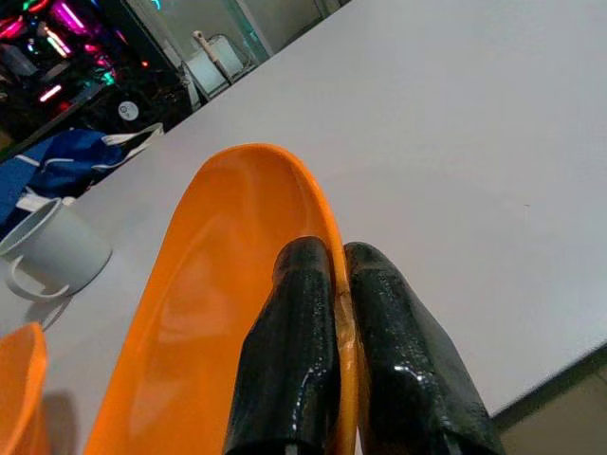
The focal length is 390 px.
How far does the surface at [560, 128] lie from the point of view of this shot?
Roughly 0.217 m.
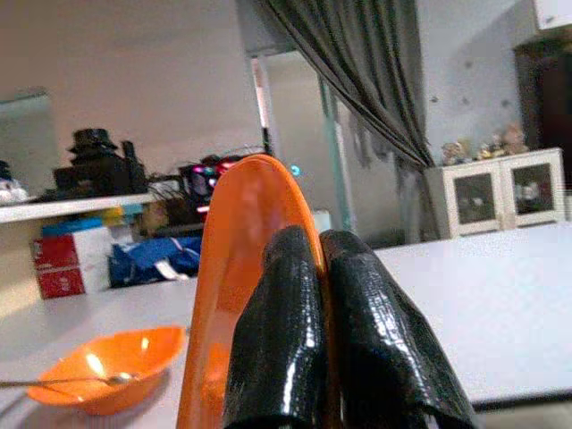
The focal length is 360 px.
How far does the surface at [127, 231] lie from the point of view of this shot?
Roughly 1.389 m.
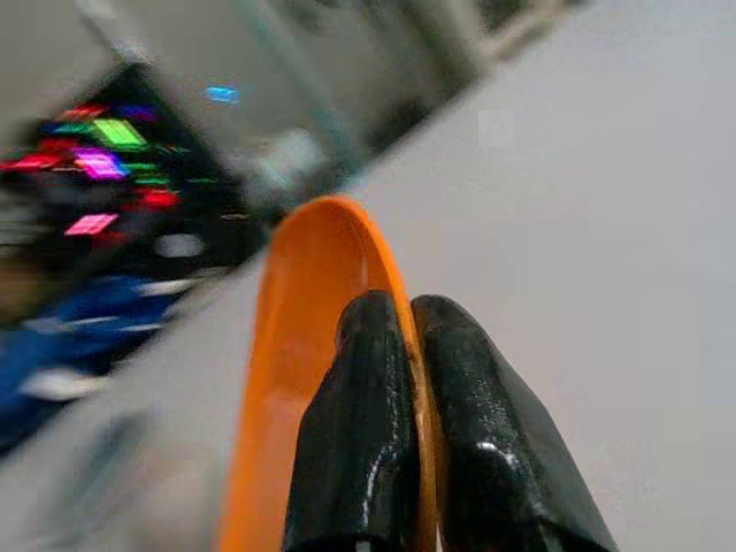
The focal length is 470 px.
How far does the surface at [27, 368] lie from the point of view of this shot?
Roughly 0.770 m.
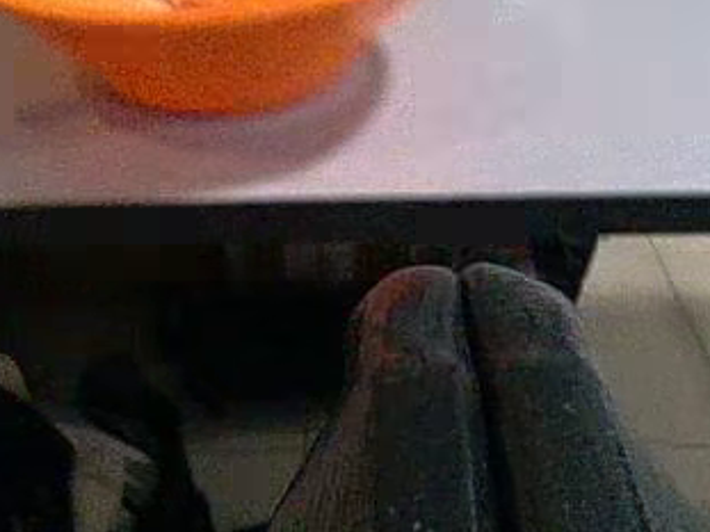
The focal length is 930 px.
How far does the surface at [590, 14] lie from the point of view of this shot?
Roughly 0.401 m.
